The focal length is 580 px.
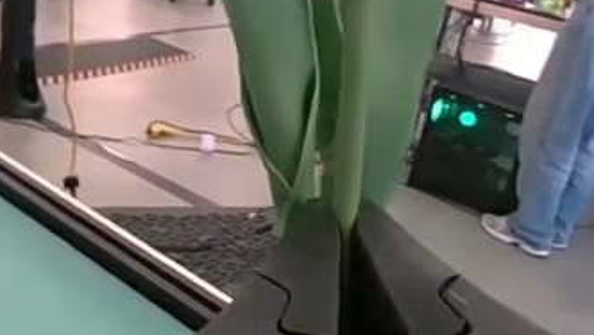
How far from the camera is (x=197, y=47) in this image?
3968 mm

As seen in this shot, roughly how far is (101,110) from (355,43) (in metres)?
2.79

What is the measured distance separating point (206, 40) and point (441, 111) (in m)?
2.26

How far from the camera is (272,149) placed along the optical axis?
0.12m

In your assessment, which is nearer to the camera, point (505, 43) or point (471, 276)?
point (471, 276)

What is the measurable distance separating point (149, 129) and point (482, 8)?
5.093ft

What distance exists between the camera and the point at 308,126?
0.379ft

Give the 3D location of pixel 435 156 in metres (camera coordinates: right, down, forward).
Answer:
(0.601, -0.050, 2.530)

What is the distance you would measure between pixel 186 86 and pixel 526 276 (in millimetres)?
2001

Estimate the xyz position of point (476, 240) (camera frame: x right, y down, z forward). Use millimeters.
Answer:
(692, 279, 2266)

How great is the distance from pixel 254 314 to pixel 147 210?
3.032 feet

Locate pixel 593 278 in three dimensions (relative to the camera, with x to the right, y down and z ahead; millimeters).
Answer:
(1095, 407, 2181)

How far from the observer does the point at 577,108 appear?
76.65 inches

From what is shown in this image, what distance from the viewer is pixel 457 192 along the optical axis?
2524mm

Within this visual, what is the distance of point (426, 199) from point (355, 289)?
2.50m

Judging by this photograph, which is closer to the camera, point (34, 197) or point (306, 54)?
point (306, 54)

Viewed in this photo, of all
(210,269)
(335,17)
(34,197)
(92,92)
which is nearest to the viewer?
(335,17)

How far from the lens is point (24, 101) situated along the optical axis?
2.51m

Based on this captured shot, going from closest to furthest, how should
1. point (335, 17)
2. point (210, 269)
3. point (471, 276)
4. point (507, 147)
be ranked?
point (335, 17) → point (210, 269) → point (471, 276) → point (507, 147)

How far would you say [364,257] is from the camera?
3.33 inches

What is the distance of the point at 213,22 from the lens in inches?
184.21

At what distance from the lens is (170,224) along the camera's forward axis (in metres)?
0.93

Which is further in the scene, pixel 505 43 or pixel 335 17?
pixel 505 43
